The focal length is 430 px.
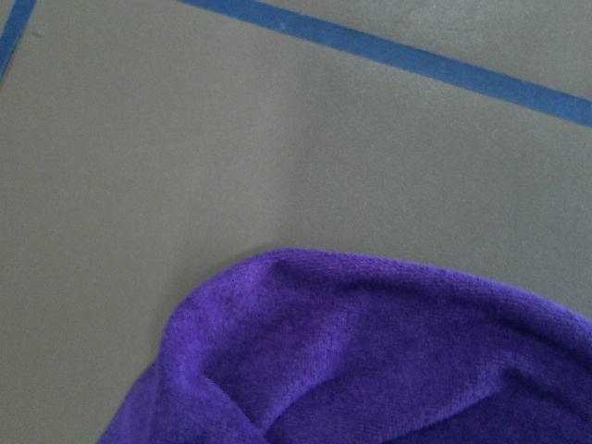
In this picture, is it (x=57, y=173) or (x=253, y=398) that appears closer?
(x=253, y=398)

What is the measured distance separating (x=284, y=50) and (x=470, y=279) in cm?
11.7

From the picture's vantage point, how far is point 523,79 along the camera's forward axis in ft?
0.56

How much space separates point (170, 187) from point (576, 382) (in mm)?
168

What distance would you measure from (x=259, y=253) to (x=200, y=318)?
0.113 ft

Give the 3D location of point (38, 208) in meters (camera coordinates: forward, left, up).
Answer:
(0.180, 0.109, 0.005)

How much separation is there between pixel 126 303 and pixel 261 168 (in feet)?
0.26

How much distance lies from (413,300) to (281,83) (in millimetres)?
101

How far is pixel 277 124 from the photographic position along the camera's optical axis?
0.18 meters

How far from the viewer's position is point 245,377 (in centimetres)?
16.1

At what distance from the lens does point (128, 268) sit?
6.91 inches

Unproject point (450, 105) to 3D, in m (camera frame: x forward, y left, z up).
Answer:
(0.171, -0.062, 0.046)

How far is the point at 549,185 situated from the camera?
0.545 feet

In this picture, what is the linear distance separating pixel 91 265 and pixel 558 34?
0.21m

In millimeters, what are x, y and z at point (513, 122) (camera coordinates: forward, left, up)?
(169, -86, 39)

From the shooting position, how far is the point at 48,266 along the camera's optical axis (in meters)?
0.18

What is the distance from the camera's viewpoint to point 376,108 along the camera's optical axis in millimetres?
173

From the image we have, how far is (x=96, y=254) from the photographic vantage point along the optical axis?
0.581 ft

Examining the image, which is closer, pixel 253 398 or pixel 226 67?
pixel 253 398

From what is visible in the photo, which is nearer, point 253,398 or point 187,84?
point 253,398

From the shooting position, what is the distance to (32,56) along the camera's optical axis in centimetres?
18.6
